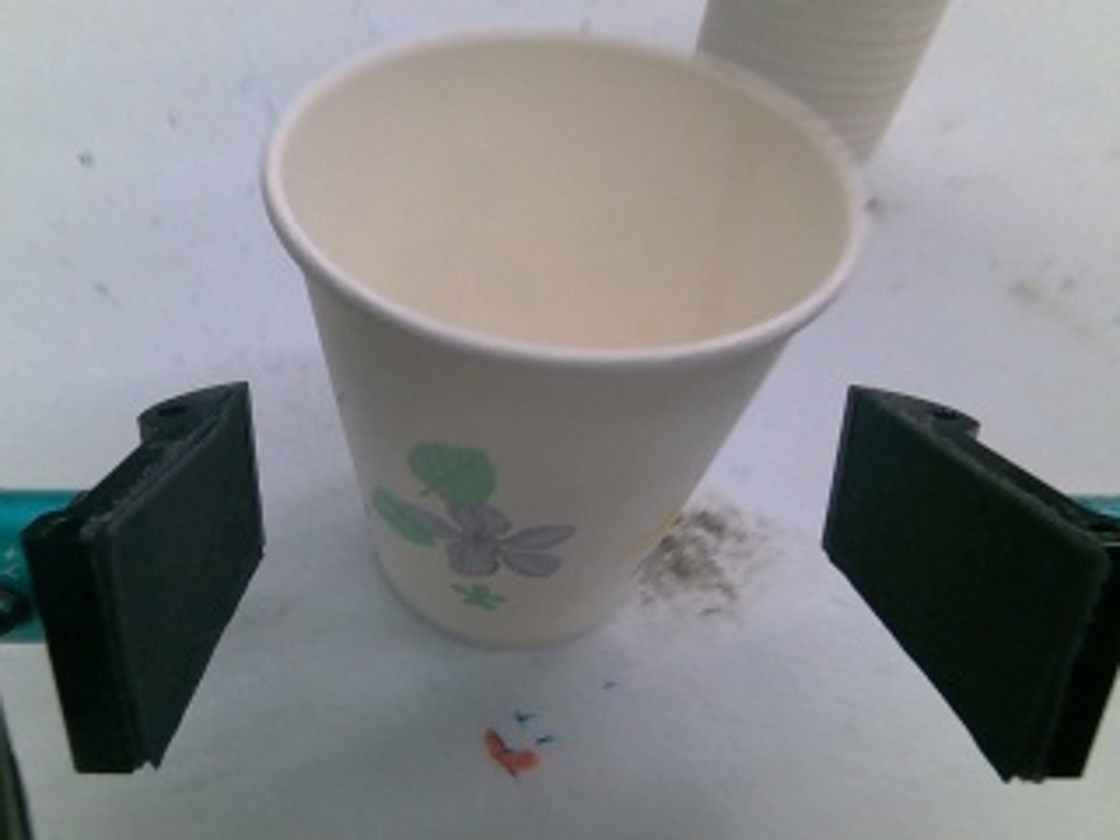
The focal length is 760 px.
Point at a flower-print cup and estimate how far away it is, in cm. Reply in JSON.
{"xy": [565, 204], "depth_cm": 13.1}
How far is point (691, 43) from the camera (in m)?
0.33
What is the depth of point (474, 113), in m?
0.12
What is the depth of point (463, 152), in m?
0.12
